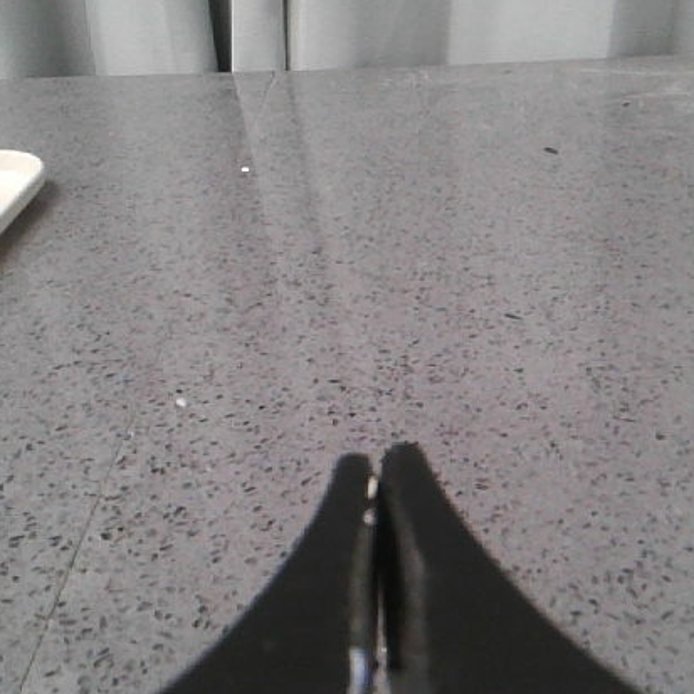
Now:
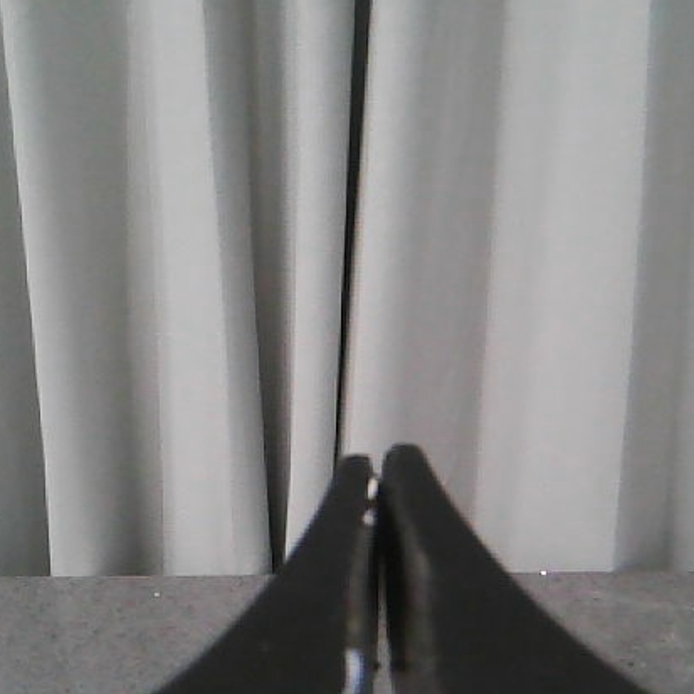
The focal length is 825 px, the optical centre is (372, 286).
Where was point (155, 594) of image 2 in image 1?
[86, 88]
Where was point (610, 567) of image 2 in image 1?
[605, 52]
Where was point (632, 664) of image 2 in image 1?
[627, 106]
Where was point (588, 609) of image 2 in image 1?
[579, 80]
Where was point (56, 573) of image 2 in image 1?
out of view
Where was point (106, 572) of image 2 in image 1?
[31, 81]
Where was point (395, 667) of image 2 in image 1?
on the gripper
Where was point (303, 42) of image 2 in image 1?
out of view
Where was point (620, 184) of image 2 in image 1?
out of view
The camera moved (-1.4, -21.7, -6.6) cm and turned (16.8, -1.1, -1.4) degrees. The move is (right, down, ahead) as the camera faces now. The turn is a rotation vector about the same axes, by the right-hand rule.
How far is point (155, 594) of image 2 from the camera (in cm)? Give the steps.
In image 1: (86, 88)
Lens distortion: small
With the camera's turn undone = (86, 88) rotated by (-16.8, 1.1, 1.4) degrees = (113, 328)
Shift in y = 328 - 594 = -266 px
Pixels from centre = 328 - 286 = 42 px
Depth = (focal length * move down - pixels from centre * move ahead) / shift = (825 * (-21.7) - 42 * (-6.6)) / (-266) = (-17902.5 - (-277.2)) / (-266) = -17625.3 / (-266) = 66.3 cm
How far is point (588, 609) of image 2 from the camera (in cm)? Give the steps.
In image 1: (579, 80)
Lens distortion: small
With the camera's turn undone = (579, 80) rotated by (-16.8, 1.1, 1.4) degrees = (592, 331)
Shift in y = 331 - 609 = -278 px
Pixels from centre = 331 - 286 = 45 px
Depth = (focal length * move down - pixels from centre * move ahead) / shift = (825 * (-21.7) - 45 * (-6.6)) / (-278) = (-17902.5 - (-297)) / (-278) = -17605.5 / (-278) = 63.3 cm
